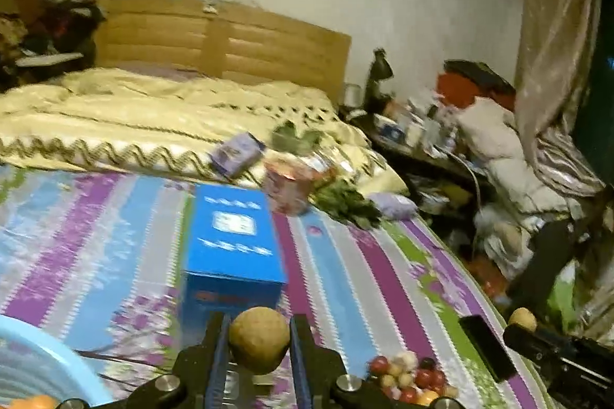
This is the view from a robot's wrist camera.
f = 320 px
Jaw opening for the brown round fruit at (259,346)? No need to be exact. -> 2 centimetres
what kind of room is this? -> It looks like a cluttered bedroom, seen from over the bed.
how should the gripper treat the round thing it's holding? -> Keep a steady, moderate grip so it doesn't roll out, without squeezing hard enough to bruise it.
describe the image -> Two dark grippers, one holding a round brown item, reach over a colorful striped bed cover with a blue box, a dark phone, a bunch of small round fruit-like items and leafy greens on it, with a wooden headboard and clutter behind.
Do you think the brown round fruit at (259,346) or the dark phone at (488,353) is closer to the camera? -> the brown round fruit
